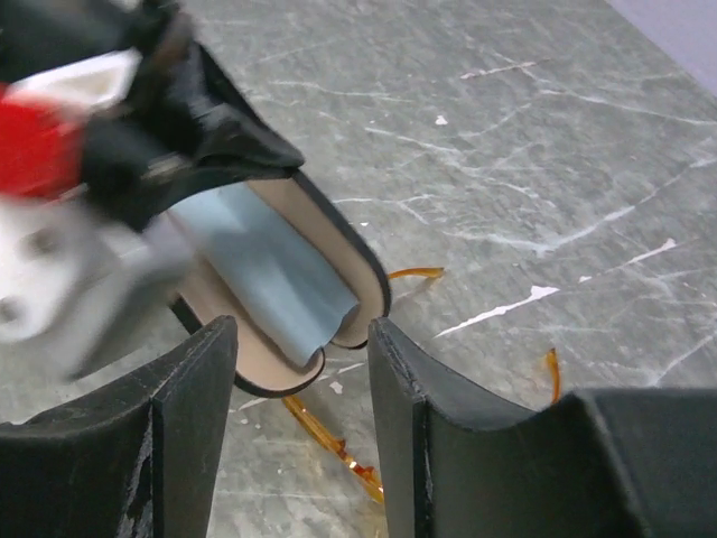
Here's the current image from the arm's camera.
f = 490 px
Query: Compute the depth of point (x=276, y=484) in camera coordinates.
Options: 19.1 inches | 10.8 inches
Result: 10.8 inches
Query: depth of the orange sunglasses at (x=332, y=444)
Options: 11.4 inches | 6.4 inches
Result: 11.4 inches
Query: Along the viewing direction, how far away is point (x=676, y=91)?
Options: 19.2 inches | 36.4 inches | 68.9 inches | 130.5 inches
Result: 19.2 inches
Query: Compute the norm of the vector from the orange sunglasses at (x=332, y=444) to the case at (x=286, y=269).
Options: 2.4 inches | 4.4 inches
Result: 4.4 inches
Query: How far away does the case at (x=286, y=269) sit from the point where this was shot?
Options: 5.9 inches | 10.1 inches
Result: 10.1 inches
